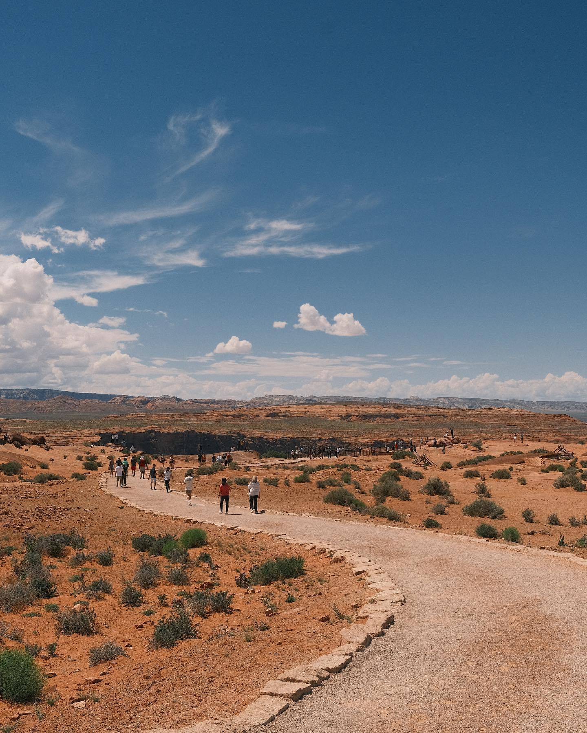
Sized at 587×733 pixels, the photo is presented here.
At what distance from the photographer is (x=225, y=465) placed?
4322 cm

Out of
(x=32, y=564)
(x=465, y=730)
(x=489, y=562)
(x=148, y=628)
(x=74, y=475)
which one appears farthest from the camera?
(x=74, y=475)

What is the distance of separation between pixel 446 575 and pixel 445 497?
18248 mm

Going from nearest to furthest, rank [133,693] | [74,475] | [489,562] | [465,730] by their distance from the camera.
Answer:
[465,730] < [133,693] < [489,562] < [74,475]

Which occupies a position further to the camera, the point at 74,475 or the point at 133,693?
the point at 74,475

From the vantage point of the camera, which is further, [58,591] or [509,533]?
[509,533]

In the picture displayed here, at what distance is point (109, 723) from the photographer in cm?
579

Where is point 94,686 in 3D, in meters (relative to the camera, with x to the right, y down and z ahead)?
(-2.78, 4.47, 7.25)

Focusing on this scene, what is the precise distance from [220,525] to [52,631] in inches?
353

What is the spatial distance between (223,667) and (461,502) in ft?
72.9

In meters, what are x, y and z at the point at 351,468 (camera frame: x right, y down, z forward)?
(4.35, 7.68, 39.16)

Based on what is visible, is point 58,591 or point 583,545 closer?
point 58,591

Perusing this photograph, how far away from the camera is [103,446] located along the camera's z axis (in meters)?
65.9

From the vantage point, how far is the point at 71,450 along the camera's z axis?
5622 centimetres

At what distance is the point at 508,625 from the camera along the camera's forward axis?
7.53m

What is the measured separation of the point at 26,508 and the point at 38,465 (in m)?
18.2

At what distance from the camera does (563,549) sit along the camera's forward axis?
45.5 feet

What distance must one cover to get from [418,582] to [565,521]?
45.6ft

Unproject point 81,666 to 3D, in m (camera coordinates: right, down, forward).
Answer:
(-3.33, 4.72, 8.18)

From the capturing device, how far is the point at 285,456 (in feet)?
187

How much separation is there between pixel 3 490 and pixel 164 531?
1541cm

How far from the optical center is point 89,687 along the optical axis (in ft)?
23.8

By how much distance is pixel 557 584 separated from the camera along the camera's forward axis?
9734 mm
